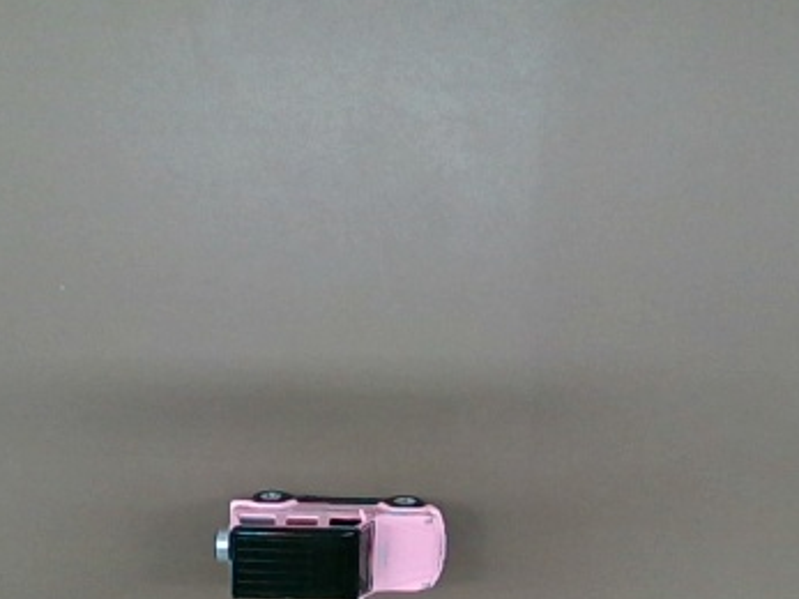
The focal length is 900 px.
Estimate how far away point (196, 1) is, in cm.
48.8
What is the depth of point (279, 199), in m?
0.51
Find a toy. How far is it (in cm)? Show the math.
Position in the image: (291, 547)
Opposite edges: (217, 543), (442, 551)
Apparent size = √((442 - 217)² + (551 - 543)²) = 225 px
Real size ≈ 12.7 cm
Depth = focal length · real size / apparent size = 900 · 12.7 / 225 = 50.8 cm
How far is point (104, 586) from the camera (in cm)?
54.3
